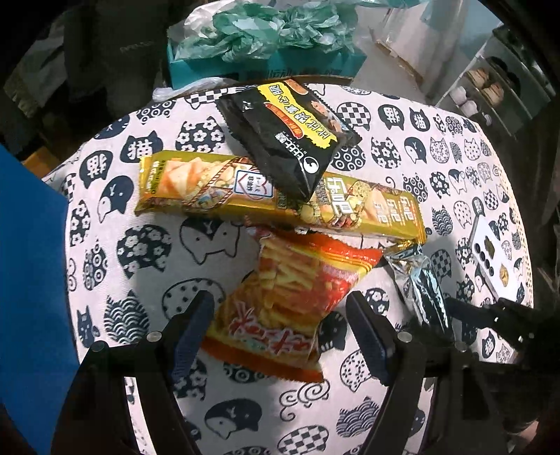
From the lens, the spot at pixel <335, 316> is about 14.6 centimeters away.
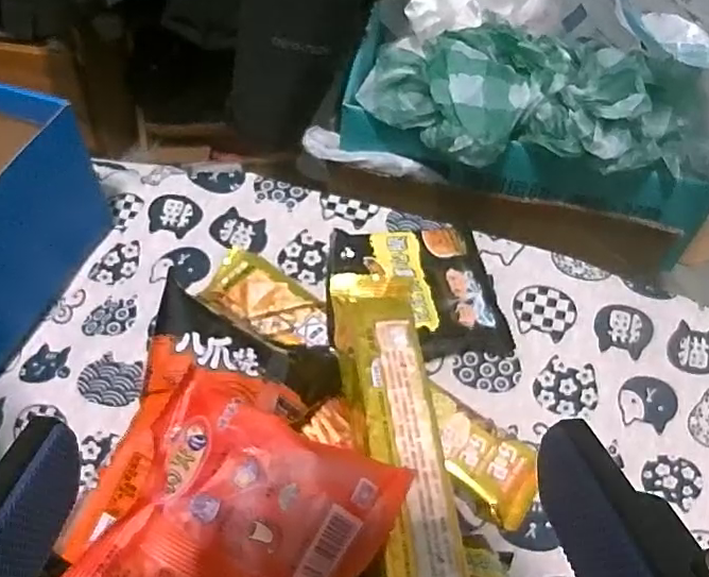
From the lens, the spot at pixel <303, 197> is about 44.1 centimeters away.
